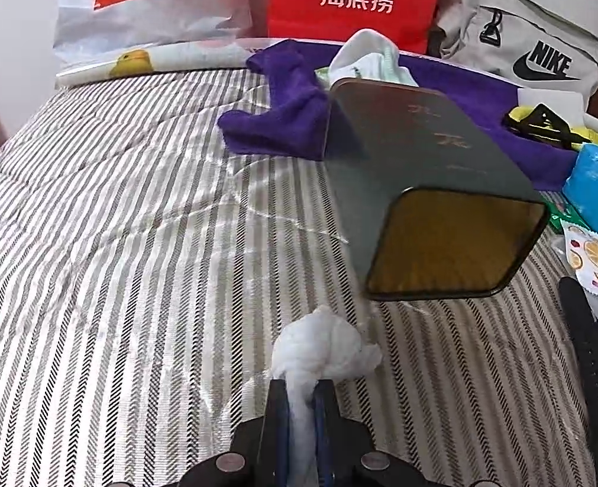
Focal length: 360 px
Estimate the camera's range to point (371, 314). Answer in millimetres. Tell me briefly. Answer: The range from the camera to point (371, 314) is 154 mm.
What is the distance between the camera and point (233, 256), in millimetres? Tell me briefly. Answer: Point (233, 256) sits 173 mm from the camera.
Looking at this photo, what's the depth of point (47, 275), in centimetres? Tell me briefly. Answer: The range from the camera to point (47, 275) is 15.6 cm.
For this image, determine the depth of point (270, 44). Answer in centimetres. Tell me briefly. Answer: In camera coordinates, point (270, 44) has a depth of 37.0 cm.
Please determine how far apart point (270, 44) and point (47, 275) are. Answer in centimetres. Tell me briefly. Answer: Measured point to point, point (270, 44) and point (47, 275) are 33.6 cm apart.
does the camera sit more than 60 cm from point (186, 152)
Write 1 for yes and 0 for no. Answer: 0
